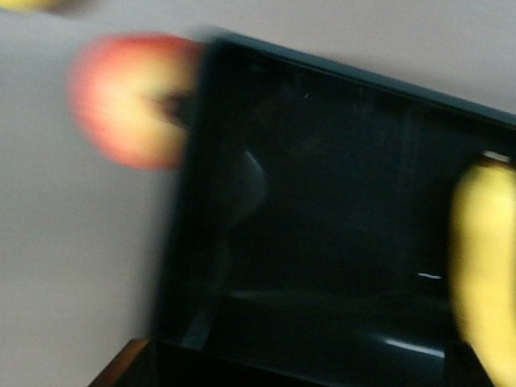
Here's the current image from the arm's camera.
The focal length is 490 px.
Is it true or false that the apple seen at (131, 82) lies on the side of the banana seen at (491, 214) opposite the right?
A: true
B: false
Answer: A
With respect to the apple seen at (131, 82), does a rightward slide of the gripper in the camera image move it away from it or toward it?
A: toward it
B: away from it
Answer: B
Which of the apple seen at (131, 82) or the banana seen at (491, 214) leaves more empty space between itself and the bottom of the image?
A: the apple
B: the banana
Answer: A
